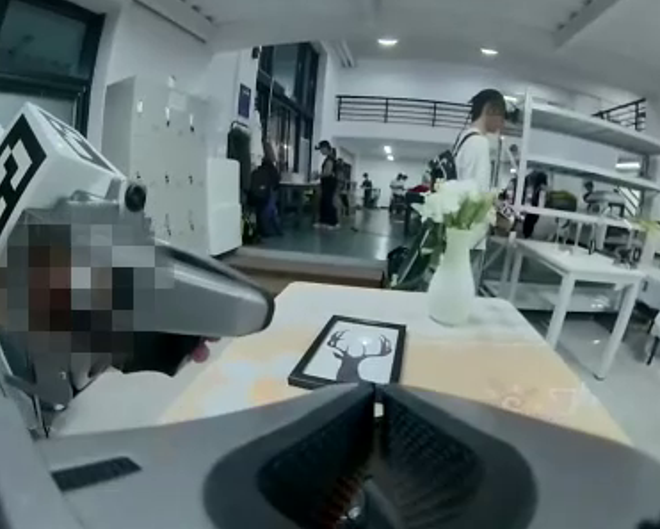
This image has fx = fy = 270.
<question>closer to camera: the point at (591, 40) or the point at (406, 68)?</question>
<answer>The point at (591, 40) is the nearer one.</answer>
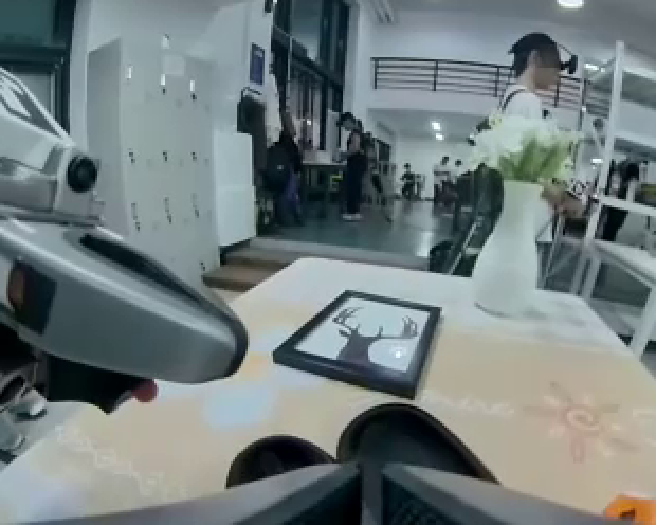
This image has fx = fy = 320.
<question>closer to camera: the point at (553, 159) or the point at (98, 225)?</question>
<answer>The point at (98, 225) is the nearer one.</answer>
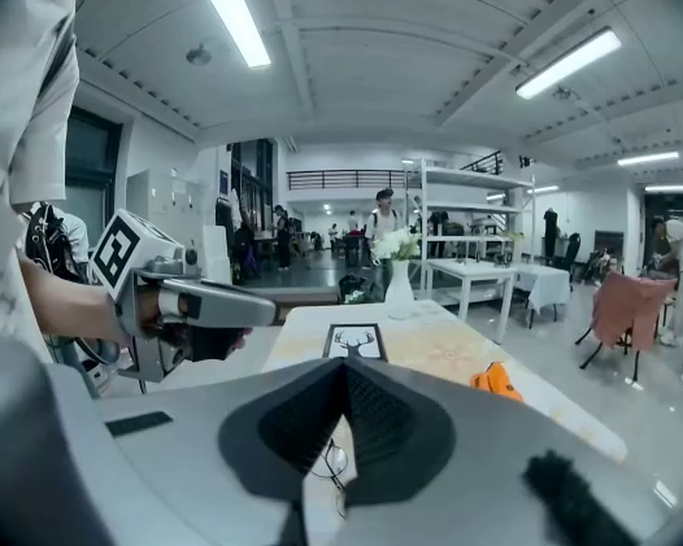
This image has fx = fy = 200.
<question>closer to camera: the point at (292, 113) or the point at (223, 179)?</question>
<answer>The point at (292, 113) is the nearer one.</answer>
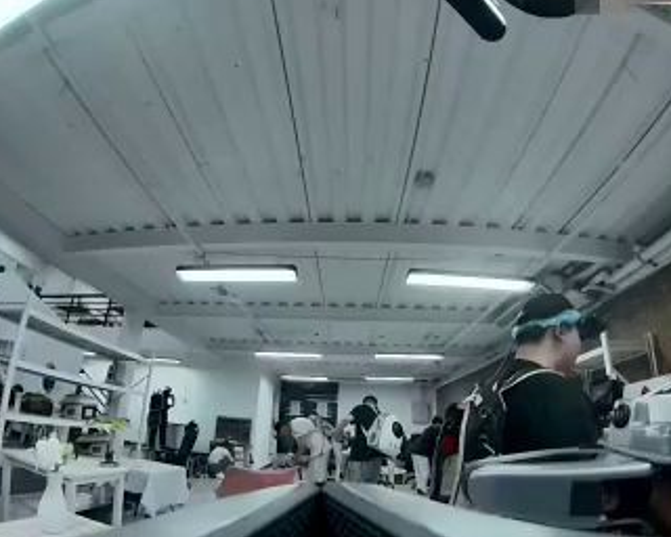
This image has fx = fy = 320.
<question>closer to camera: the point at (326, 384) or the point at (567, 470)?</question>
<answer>The point at (567, 470) is the nearer one.</answer>
